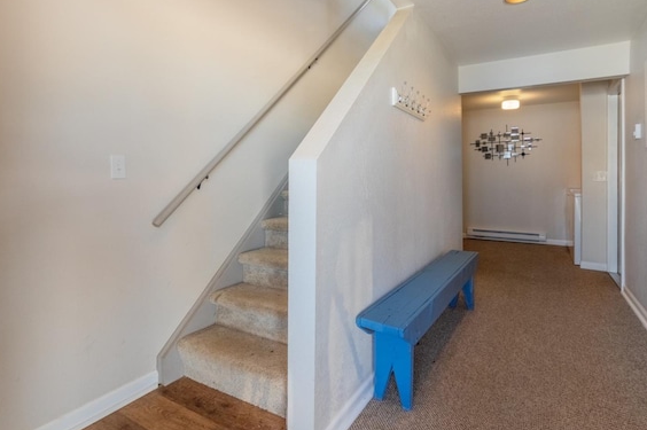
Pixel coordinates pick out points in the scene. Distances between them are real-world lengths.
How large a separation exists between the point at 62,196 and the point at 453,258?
2.58 m

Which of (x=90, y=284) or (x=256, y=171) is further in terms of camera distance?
(x=256, y=171)

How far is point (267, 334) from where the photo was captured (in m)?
2.08

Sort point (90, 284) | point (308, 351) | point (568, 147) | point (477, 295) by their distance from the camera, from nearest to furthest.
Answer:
point (308, 351)
point (90, 284)
point (477, 295)
point (568, 147)

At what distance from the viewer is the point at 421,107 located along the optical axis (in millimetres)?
2632

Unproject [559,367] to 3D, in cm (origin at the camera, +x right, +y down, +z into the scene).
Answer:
(135, 87, 206)

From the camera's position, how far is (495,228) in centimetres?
663

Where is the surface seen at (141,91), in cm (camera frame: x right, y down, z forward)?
(-90, -61, 186)

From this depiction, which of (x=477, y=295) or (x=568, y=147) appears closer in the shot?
(x=477, y=295)

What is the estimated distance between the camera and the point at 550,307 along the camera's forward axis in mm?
3037

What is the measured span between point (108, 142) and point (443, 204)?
2.56 metres

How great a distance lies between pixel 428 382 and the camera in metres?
1.97

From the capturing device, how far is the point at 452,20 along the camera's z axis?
2.67 m

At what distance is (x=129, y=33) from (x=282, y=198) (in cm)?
147

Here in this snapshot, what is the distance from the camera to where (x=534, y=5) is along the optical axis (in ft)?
7.98

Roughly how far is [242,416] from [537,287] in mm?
3180

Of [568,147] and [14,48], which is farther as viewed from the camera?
[568,147]

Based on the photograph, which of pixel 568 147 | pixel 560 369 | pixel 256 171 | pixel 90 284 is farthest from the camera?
pixel 568 147

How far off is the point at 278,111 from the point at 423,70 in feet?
3.67

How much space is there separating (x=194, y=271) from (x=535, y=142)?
6143 millimetres

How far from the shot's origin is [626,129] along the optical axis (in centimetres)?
314

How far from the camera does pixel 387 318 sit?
1.67 meters

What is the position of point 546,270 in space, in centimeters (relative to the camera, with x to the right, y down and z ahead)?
(269, 66, 436)
